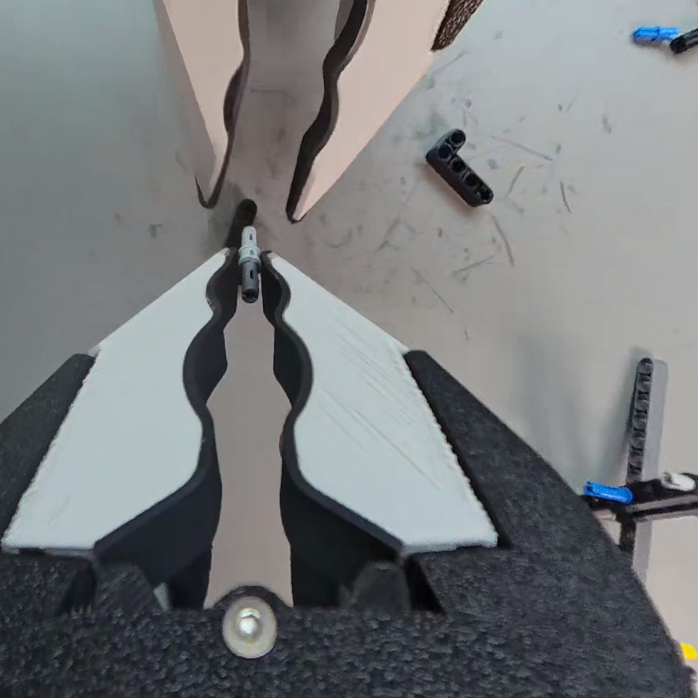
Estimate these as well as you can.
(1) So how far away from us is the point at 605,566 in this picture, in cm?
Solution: Its depth is about 7.1 cm.
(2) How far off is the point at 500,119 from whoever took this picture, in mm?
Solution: Depth: 214 mm.
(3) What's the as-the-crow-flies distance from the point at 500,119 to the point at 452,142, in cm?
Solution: Somewhere around 2.9 cm.
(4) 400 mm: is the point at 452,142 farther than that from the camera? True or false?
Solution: False.
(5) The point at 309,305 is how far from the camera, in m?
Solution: It's about 0.109 m away.
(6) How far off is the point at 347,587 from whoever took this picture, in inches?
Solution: Approximately 3.2 in.
